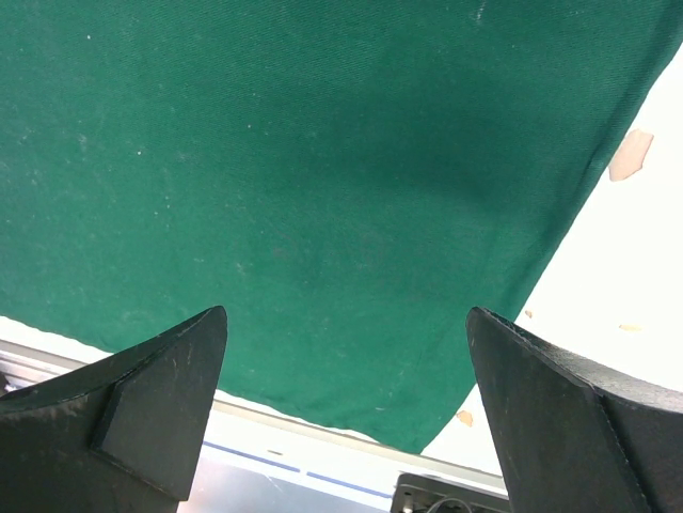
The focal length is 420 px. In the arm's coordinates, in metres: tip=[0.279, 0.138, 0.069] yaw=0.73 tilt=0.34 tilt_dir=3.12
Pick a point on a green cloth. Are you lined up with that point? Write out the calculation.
Green cloth: at (352, 171)
Going straight down, the gripper lands at: (378, 231)
Error right in the image ≈ -0.012 m
Error up in the image ≈ 0.029 m
Image right, in the arm's axes = (cos(yaw), sin(yaw)) = (cos(0.73), sin(0.73)) = (0.745, 0.667)
Image up, in the arm's axes = (-sin(yaw), cos(yaw)) = (-0.667, 0.745)
Move = error right × image right + error up × image up = -0.012 × (0.745, 0.667) + 0.029 × (-0.667, 0.745) = (-0.028, 0.014) m
New position = tip + move = (0.279, 0.138) + (-0.028, 0.014) = (0.251, 0.152) m
Distance to move = √((-0.028)² + 0.014²) = 0.031 m
Lined up (within 0.02 m)? 0.031 ≥ 0.02, so no
